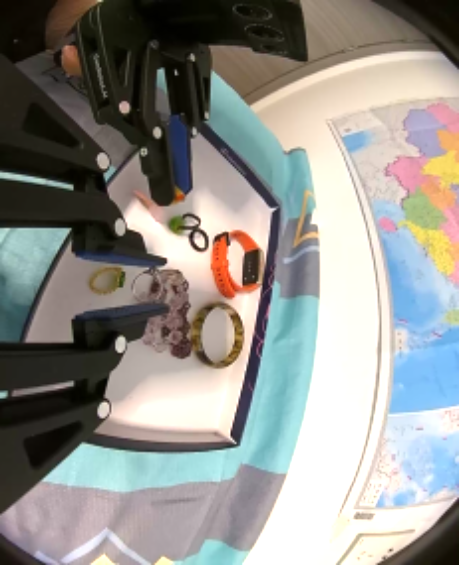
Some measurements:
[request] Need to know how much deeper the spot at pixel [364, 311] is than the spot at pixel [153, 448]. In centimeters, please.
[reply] Roughly 13.2 centimeters
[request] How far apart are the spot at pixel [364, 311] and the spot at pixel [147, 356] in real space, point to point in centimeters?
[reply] Roughly 27.1 centimeters
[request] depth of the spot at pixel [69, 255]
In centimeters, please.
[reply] Roughly 12.0 centimeters
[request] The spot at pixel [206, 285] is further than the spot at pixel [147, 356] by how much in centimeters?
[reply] Roughly 5.2 centimeters
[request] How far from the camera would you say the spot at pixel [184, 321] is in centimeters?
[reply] Roughly 17.4 centimeters
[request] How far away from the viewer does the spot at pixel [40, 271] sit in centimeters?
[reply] Roughly 10.5 centimeters
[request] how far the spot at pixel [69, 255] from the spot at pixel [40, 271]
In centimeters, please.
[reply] Roughly 2.4 centimeters
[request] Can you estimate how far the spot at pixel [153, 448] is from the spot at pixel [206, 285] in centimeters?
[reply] Roughly 14.7 centimeters
